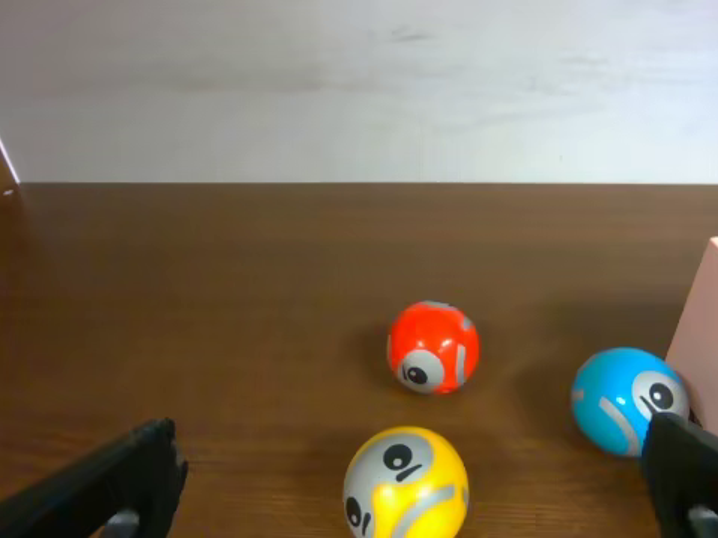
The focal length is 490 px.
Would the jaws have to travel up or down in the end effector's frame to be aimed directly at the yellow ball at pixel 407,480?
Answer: Down.
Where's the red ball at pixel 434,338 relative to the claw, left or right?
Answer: Right.
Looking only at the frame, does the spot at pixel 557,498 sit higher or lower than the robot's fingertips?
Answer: Lower.
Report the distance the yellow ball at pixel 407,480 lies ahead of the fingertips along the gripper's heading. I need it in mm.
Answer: ~73 millimeters.
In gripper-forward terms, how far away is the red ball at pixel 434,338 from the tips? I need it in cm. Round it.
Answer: ~17 centimeters.
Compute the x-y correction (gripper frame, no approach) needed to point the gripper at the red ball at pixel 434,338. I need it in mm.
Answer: 10 millimeters right and 92 millimeters down.
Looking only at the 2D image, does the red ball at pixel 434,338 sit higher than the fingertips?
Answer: Yes.
